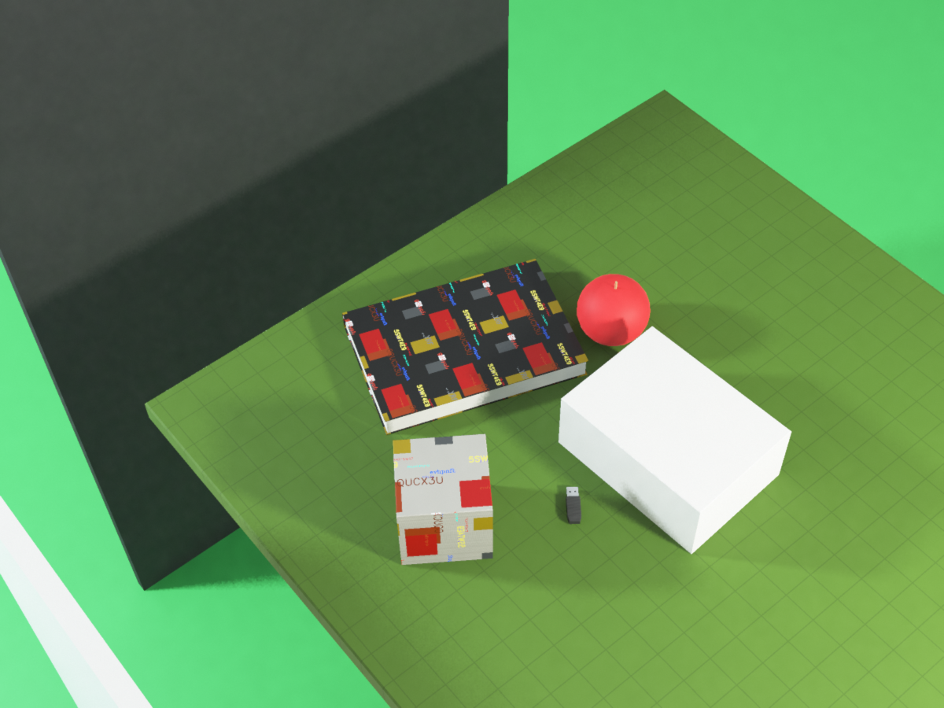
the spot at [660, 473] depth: 1.36 metres
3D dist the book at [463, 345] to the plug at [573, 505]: 0.23 metres
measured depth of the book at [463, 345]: 1.53 metres
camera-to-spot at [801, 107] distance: 3.09 metres
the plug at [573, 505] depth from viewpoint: 1.42 metres
